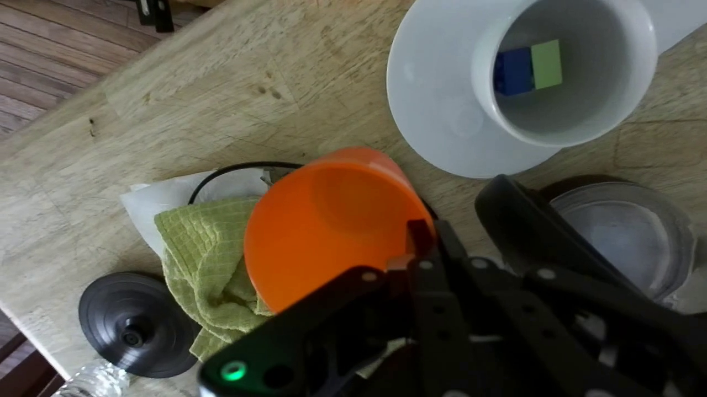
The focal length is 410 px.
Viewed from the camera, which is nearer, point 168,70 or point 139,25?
point 168,70

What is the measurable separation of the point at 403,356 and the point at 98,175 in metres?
0.434

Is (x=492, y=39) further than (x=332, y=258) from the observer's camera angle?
Yes

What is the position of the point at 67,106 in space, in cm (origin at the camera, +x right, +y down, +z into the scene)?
(-28.2, -9.3, 39.6)

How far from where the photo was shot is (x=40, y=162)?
0.420 metres

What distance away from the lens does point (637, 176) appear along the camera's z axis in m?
0.363

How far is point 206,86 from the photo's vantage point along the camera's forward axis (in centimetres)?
37.4

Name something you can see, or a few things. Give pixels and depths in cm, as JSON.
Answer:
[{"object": "orange cup", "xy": [326, 236], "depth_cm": 21.6}, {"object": "green cloth", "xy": [207, 262], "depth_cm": 36.7}]

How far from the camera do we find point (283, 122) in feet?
1.247

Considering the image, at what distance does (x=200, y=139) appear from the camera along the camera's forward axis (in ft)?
1.294

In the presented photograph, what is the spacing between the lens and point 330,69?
0.358 m

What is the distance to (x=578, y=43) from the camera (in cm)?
29.0

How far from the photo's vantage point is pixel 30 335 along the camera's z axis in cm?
51.3

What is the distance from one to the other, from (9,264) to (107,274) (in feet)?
0.397

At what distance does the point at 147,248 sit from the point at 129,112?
0.150m

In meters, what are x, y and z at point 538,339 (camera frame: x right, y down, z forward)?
(0.039, 0.030, 0.086)

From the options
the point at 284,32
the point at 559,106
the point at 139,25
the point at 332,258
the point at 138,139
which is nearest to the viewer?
the point at 332,258

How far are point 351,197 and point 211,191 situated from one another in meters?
0.235
